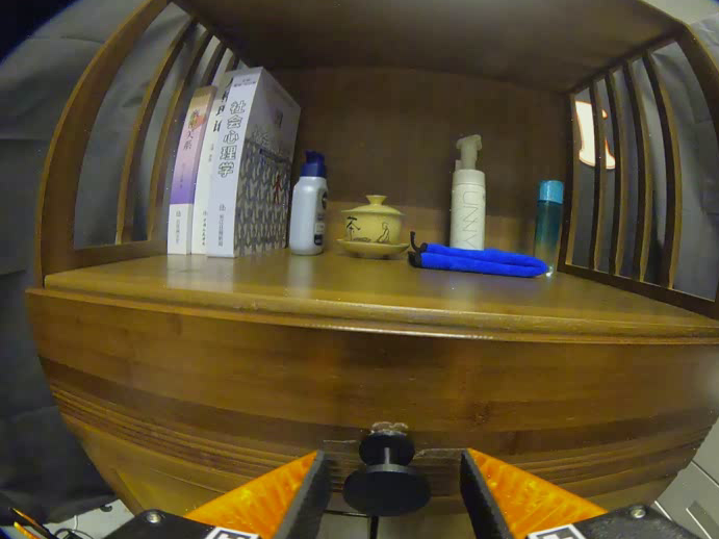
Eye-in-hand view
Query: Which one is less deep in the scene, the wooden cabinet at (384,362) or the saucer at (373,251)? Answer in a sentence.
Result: In this photo, of the wooden cabinet at (384,362) and the saucer at (373,251), the one closer to the camera is the wooden cabinet.
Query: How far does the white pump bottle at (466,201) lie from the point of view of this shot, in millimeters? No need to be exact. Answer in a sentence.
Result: The picture puts the white pump bottle at (466,201) at a depth of 400 mm.
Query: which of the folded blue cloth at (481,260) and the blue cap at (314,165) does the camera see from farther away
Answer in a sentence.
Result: Between the folded blue cloth at (481,260) and the blue cap at (314,165), the greater distance from the camera belongs to the blue cap.
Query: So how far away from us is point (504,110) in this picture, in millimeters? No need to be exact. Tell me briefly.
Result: Looking through the camera, point (504,110) is about 455 mm away.
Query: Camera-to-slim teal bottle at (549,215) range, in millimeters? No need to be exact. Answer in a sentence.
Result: In this image, the depth of the slim teal bottle at (549,215) is roughly 384 mm.
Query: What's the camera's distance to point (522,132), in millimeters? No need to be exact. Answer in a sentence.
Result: The distance between the camera and point (522,132) comes out to 456 mm.
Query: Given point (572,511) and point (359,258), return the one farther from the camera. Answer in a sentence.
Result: Looking at point (572,511) and point (359,258), the one further back is point (359,258).
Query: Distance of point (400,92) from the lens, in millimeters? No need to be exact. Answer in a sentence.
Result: From where the picture was taken, point (400,92) is about 467 mm away.
